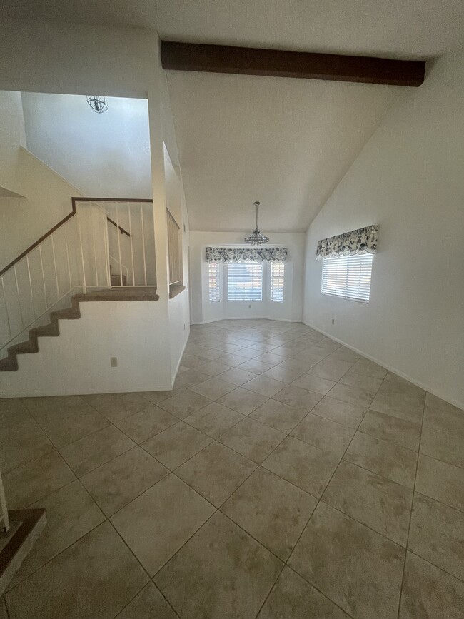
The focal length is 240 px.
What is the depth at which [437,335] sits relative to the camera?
2697 mm

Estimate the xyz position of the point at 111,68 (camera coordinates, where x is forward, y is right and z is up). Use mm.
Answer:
(2238, -1129, 2244)

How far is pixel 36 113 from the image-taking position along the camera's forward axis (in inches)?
151

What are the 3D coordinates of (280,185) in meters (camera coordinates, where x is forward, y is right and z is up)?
(4.44, 0.91, 2.30)

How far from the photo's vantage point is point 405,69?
2590 mm

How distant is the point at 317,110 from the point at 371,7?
1.16 metres

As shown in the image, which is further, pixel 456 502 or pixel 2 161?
pixel 2 161

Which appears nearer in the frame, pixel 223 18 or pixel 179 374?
pixel 223 18

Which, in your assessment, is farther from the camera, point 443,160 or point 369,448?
point 443,160

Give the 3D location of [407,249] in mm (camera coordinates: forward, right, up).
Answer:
(3062, 2246, 765)

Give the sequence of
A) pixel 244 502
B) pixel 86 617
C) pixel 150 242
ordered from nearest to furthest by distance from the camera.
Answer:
pixel 86 617 < pixel 244 502 < pixel 150 242

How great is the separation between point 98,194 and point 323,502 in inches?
196

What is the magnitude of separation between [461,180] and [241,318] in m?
5.09

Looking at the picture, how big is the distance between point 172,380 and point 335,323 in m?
3.40

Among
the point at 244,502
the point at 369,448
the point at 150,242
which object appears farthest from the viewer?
the point at 150,242

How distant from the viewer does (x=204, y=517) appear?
1350 mm

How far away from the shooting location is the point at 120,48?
222cm

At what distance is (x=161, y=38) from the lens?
7.65 ft

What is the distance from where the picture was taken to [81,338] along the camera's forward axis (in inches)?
102

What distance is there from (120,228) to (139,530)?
13.1 ft

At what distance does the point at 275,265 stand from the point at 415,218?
381cm

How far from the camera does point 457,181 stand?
2.45 metres

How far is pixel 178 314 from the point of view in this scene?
3568mm
